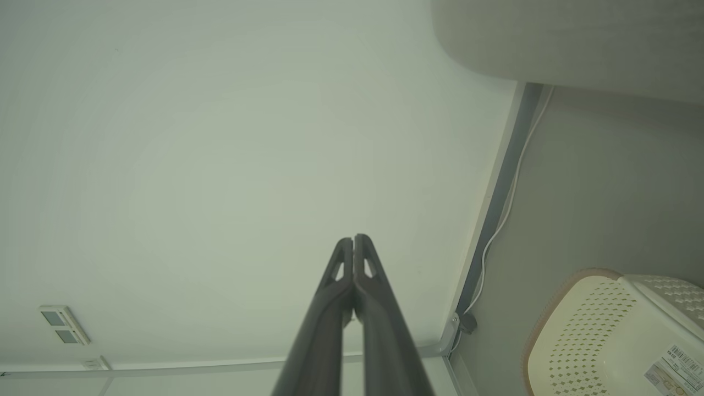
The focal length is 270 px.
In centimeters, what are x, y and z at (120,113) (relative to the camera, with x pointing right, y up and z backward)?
(-48.0, 22.0, -55.1)

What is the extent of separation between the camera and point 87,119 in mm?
546

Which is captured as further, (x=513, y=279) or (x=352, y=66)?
(x=513, y=279)

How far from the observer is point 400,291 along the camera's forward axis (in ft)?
3.020

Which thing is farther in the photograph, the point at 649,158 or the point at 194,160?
the point at 194,160

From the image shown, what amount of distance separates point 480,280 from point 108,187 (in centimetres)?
108.5

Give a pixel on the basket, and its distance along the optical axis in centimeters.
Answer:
[600,325], 44.4 centimeters

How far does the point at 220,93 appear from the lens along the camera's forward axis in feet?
1.835

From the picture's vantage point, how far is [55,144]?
0.560 meters

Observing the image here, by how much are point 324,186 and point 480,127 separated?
419mm

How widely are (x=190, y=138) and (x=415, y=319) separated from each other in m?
0.912

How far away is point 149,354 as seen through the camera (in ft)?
3.012

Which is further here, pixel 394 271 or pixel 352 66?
pixel 394 271

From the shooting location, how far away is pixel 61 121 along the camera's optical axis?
1.769ft

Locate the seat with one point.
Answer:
(550, 43)

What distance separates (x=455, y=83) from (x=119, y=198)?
32.97 inches

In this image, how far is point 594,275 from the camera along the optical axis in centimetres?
35.5

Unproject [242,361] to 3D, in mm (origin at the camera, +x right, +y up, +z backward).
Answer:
(-398, -529, -988)

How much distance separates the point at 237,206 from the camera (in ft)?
2.265
